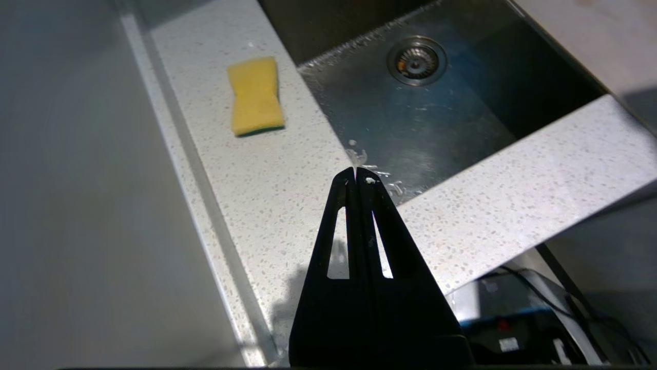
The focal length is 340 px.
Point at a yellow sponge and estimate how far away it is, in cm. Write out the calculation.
Position in the image: (255, 96)
Opposite edges: (233, 99), (277, 93)
Size in the image = sqrt((277 - 233)^2 + (99 - 93)^2) = 44 px
True size: about 5.4 cm
Distance = focal length * true size / size in the image = 340 * 5.4 / 44 = 41.7 cm
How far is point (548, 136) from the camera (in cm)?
36.3
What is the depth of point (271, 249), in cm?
35.4
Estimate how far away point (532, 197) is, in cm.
34.4
